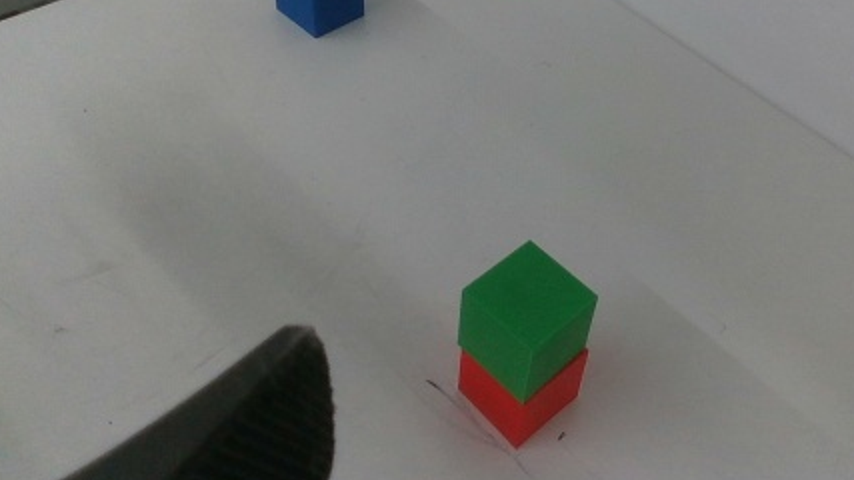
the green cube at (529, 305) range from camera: 44 centimetres
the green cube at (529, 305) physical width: 6 centimetres
